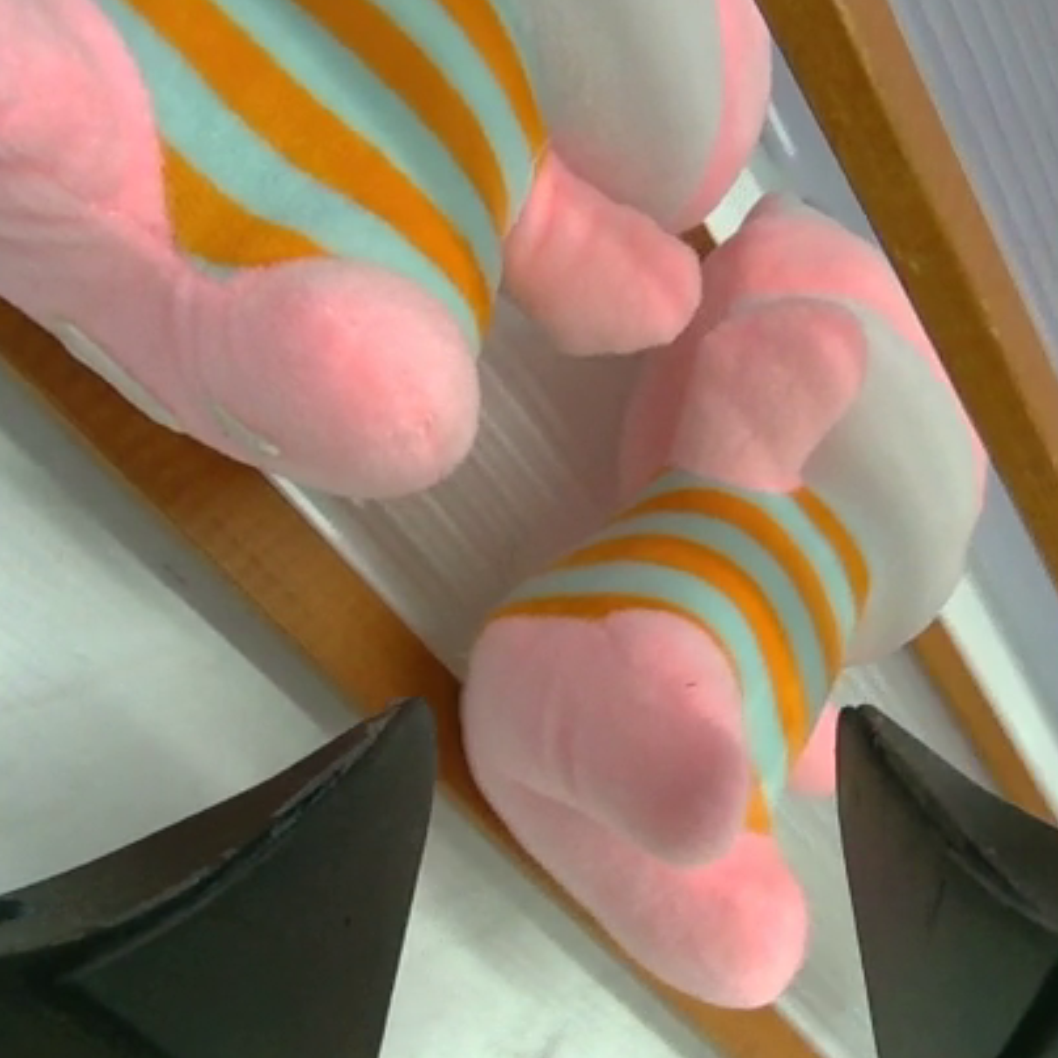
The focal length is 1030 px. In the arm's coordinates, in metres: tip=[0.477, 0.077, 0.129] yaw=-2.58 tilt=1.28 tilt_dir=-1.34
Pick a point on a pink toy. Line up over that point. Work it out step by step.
Pink toy: pixel (263, 184)
Spot straight below the gripper: (279, 762)
Offset right in the picture ≈ -0.054 m
Offset up in the picture ≈ 0.073 m
Picture right, in the arm's axes = (cos(yaw), sin(yaw)) = (cos(-2.58), sin(-2.58)) = (-0.846, -0.533)
Picture up, in the arm's axes = (-sin(yaw), cos(yaw)) = (0.533, -0.846)
Move = offset right × picture right + offset up × picture up = -0.054 × (-0.846, -0.533) + 0.073 × (0.533, -0.846) = (0.085, -0.033) m
New position = tip + move = (0.477, 0.077) + (0.085, -0.033) = (0.562, 0.044) m
Distance to move = √(0.085² + (-0.033)²) = 0.091 m
Lined up to begin with (within 0.02 m)? 0.091 ≥ 0.02, so no
